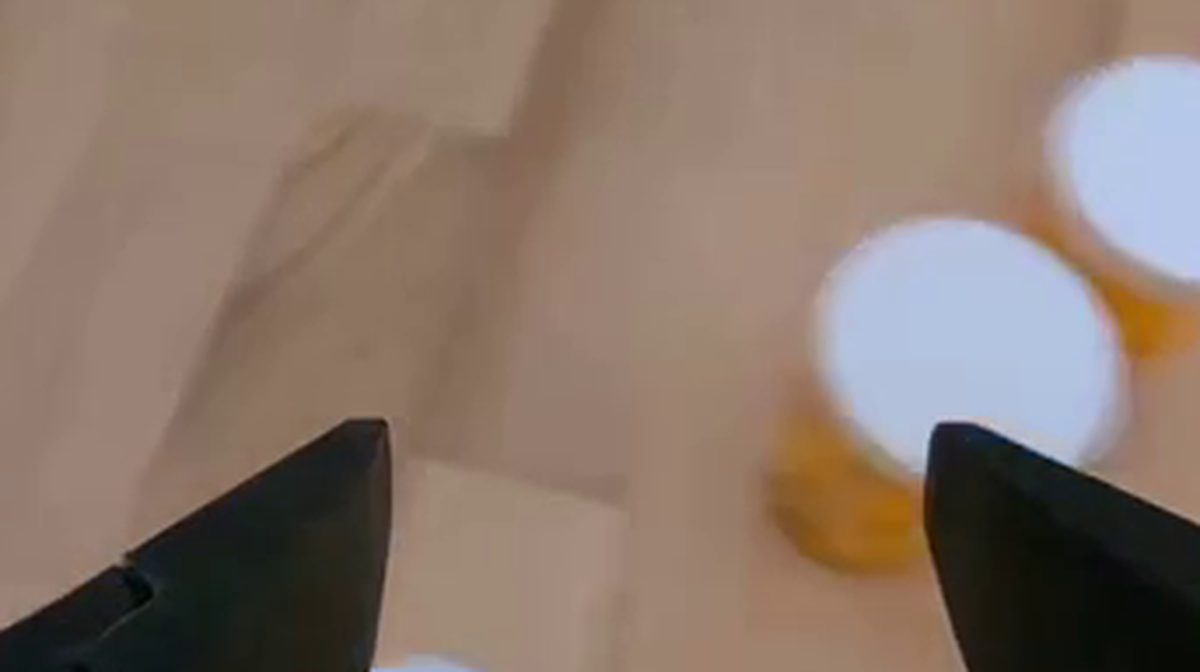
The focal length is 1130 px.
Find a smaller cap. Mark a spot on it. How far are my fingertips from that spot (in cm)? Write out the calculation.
Where the fingertips would meet: at (678, 460), depth: about 10.9 cm
Smaller cap: at (967, 334), depth: about 17.1 cm
Ahead = object depth - fingertip depth = 17.1 - 10.9 = 6.2 cm
Right of the fingertips: about 5.0 cm
Down from the fingertips: about -0.9 cm
Distance = sqrt(ahead^2 + right^2 + down^2) = sqrt(6.2^2 + 5.0^2 + (-0.9)^2) = 8.0 cm
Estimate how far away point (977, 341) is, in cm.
17.0
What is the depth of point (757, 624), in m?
0.214
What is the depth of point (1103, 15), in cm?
28.6
